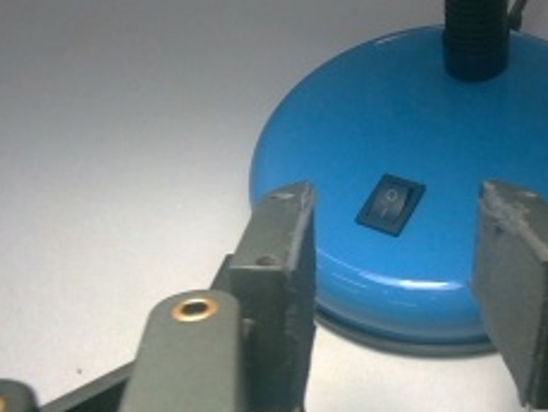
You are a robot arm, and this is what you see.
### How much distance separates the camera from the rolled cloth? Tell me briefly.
There isn't a rolled cloth in this view.

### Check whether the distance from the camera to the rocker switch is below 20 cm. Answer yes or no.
Yes.

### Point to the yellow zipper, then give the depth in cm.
This image doesn't seem to have a yellow zipper in it.

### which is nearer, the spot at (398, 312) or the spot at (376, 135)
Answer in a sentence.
Comparing how far the spot at (398, 312) and the spot at (376, 135) are from the camera, the nearer is the spot at (398, 312).

